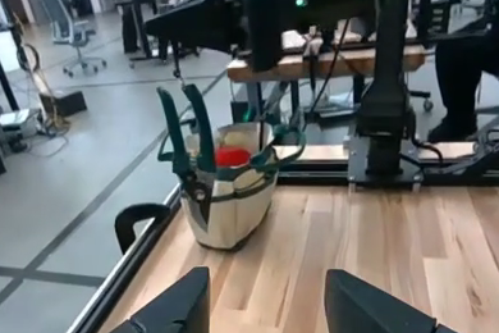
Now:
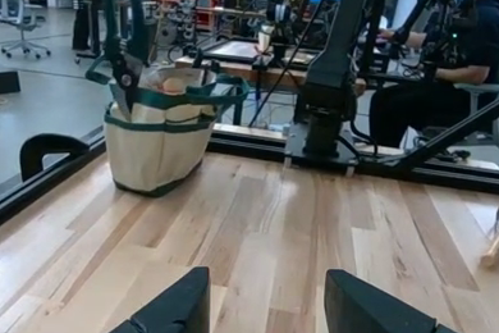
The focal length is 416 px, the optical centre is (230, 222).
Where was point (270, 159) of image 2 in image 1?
[335, 184]
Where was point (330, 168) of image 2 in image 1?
[395, 186]
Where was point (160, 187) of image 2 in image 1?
[239, 242]
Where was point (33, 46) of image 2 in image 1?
[90, 60]
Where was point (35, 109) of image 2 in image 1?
[103, 123]
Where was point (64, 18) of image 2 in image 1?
[111, 23]
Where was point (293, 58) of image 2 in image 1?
[343, 38]
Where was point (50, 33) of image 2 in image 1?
[102, 41]
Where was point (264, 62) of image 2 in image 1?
[314, 50]
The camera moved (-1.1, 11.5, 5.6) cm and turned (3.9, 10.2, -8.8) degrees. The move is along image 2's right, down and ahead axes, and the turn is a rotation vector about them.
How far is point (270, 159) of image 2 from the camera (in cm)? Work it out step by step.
Match in image 1: (335, 184)
Lens distortion: small
Without the rotation = (335, 184) rotated by (-3.9, -10.2, 8.8) degrees = (261, 223)
Disparity in y = 223 − 159 = 64 px
Pixels from centre = 223 − 222 = 1 px
Depth = (focal length × move down − pixels from centre × move ahead) ÷ disparity = (416 × 11.5 − 1 × 5.6) ÷ 64 = (4784 − 5.6) ÷ 64 = 4778.4 ÷ 64 = 74.7 cm
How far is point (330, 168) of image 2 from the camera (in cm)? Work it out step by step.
Match in image 1: (395, 186)
Lens distortion: small
Without the rotation = (395, 186) rotated by (-3.9, -10.2, 8.8) degrees = (315, 234)
Disparity in y = 234 − 168 = 66 px
Pixels from centre = 234 − 222 = 12 px
Depth = (focal length × move down − pixels from centre × move ahead) ÷ disparity = (416 × 11.5 − 12 × 5.6) ÷ 66 = (4784 − 67.2) ÷ 66 = 4716.8 ÷ 66 = 71.5 cm
